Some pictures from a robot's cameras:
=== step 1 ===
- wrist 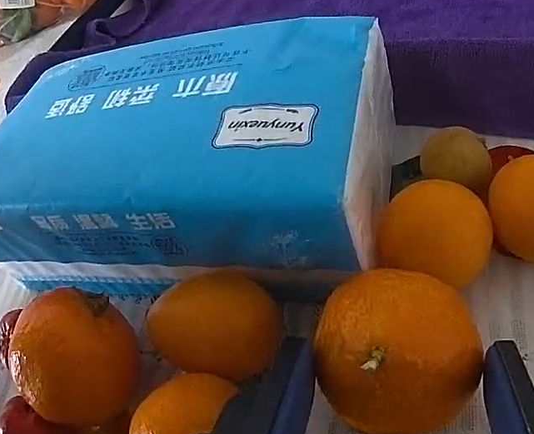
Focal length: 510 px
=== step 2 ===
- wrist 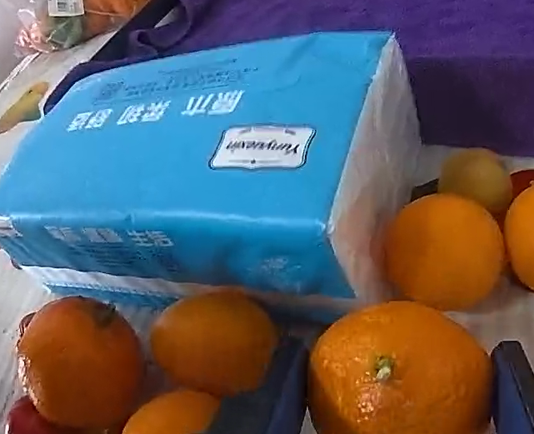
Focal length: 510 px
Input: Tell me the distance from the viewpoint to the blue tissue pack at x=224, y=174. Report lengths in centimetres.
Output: 13.5 centimeters
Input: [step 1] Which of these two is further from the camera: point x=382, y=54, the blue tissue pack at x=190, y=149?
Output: Point x=382, y=54
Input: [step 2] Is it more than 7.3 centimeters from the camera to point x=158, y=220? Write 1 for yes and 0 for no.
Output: 1
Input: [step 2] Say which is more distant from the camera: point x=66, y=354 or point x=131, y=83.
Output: Point x=131, y=83
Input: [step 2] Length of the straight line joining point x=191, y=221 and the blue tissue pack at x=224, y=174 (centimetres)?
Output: 1.5 centimeters
